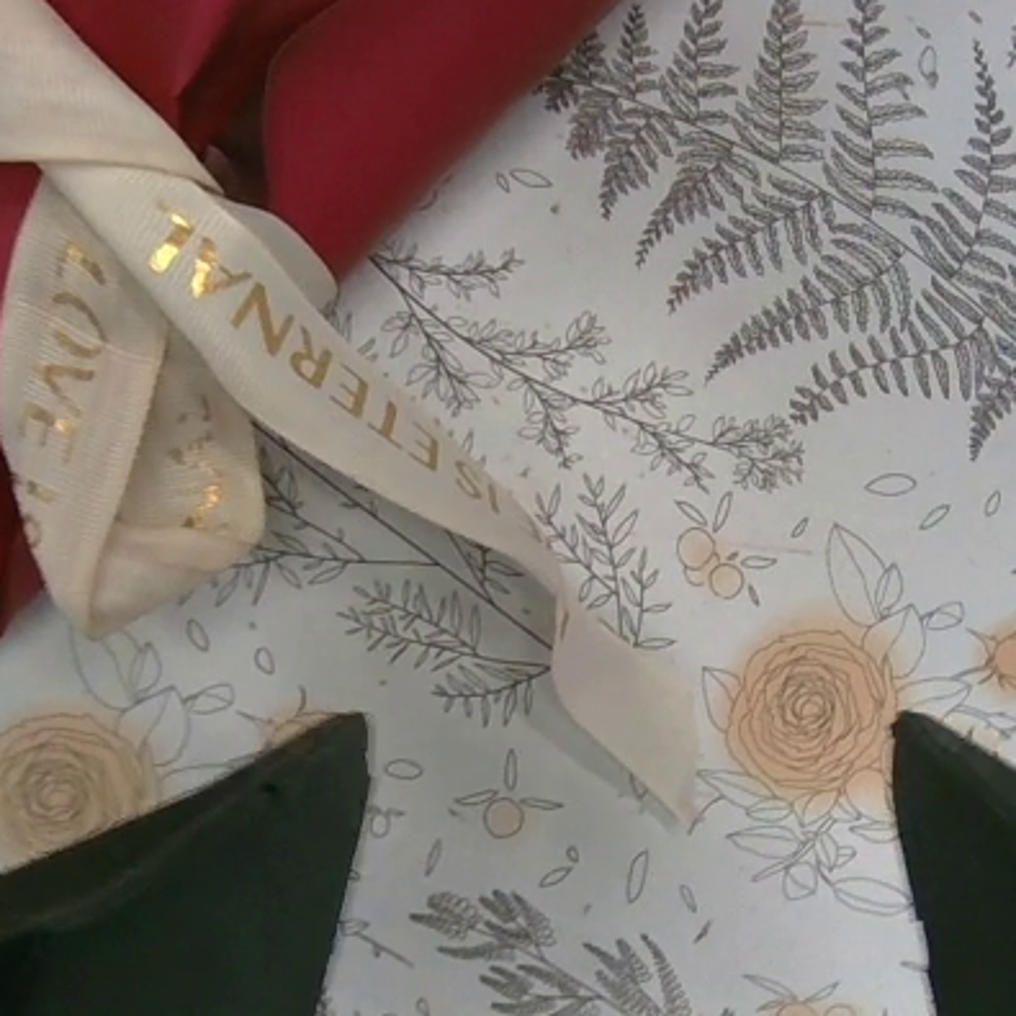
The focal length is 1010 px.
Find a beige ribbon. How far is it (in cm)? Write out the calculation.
Pixel: (163, 325)
Edges: (53, 591), (345, 342)
Size in the image = sqrt((345 - 53)^2 + (591 - 342)^2) = 384 px
Physical size ≈ 6.2 cm
Distance = focal length * physical size / size in the image = 1010 * 6.2 / 384 = 16.3 cm
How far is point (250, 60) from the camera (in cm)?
15.3
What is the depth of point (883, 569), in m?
0.24
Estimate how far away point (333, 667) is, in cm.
22.8
